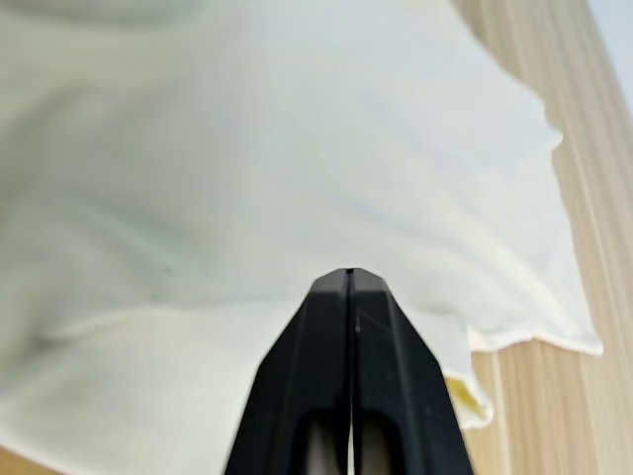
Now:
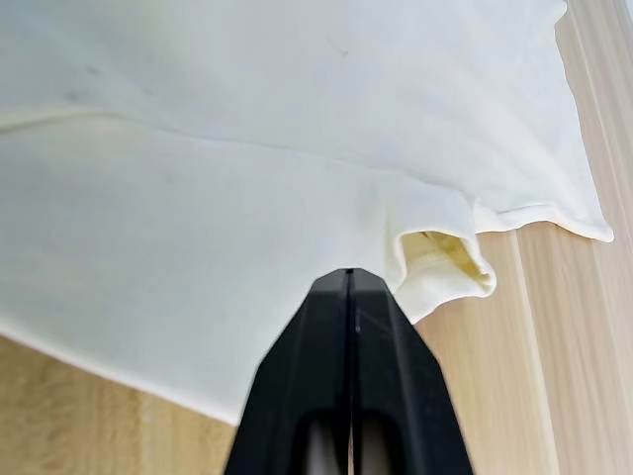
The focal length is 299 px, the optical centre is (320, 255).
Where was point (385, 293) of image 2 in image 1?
on the gripper
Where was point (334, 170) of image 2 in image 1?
hidden
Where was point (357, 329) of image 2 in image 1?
on the gripper
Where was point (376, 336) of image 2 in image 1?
on the gripper
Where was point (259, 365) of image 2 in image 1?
on the gripper
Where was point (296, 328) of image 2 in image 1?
on the gripper
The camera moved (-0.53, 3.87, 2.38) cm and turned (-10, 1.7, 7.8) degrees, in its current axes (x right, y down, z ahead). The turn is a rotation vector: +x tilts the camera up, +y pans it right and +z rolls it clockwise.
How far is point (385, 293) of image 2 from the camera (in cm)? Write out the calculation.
In image 1: it moves with the camera, so can't triangulate
Depth ≈ 7.3 cm
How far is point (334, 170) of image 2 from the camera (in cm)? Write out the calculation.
In image 1: hidden, so can't triangulate
Depth ≈ 14.6 cm
